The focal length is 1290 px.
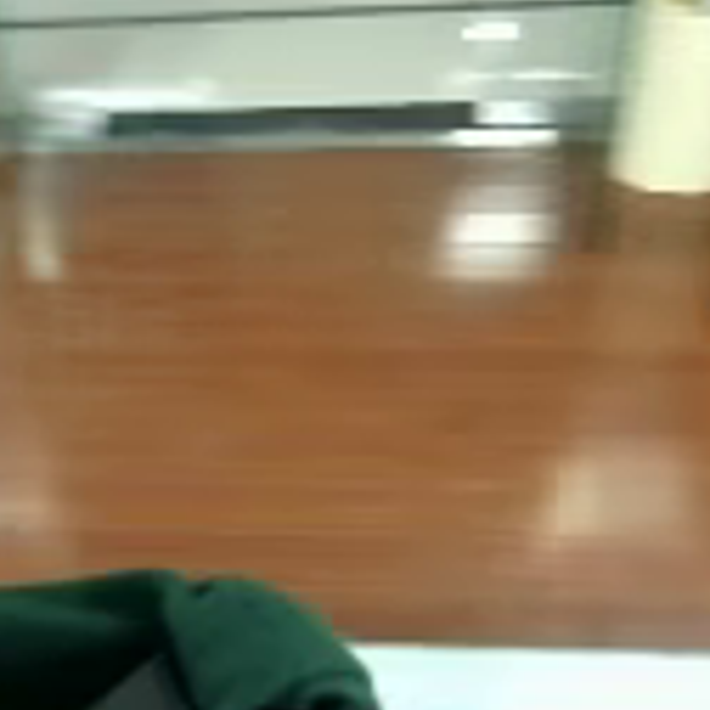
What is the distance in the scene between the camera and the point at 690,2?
100.6 cm

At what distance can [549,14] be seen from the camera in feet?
3.898

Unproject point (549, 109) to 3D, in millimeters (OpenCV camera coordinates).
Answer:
(179, -228, 1248)

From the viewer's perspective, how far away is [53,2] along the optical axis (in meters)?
1.215

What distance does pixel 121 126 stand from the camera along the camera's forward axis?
1.288 meters

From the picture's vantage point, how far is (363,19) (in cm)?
120.7

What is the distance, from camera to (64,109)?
128.5 centimetres

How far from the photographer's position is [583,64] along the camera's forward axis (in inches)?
47.90

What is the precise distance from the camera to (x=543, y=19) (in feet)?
3.911

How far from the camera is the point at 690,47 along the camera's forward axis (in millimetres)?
1028
